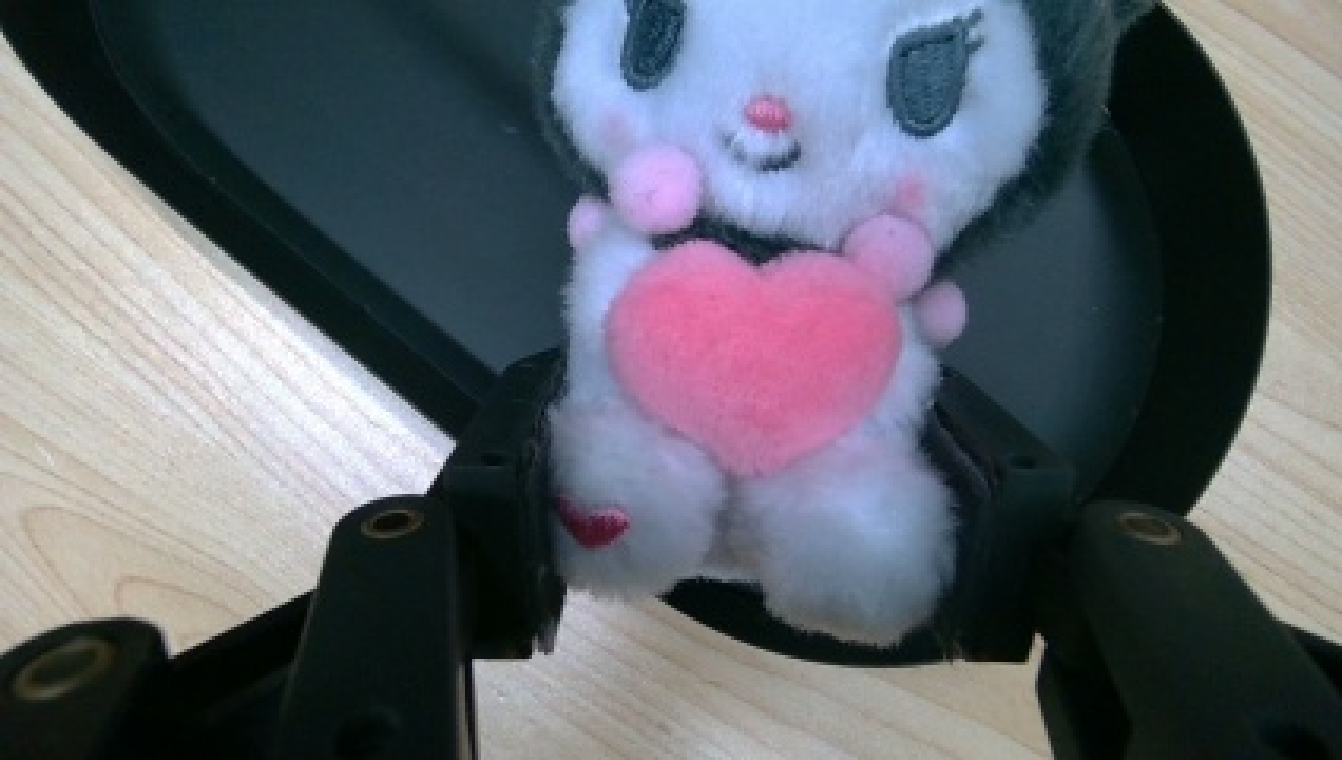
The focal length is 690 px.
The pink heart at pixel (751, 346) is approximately 2.5 cm in width.
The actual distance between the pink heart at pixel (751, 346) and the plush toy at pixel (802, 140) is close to 1.9 cm.
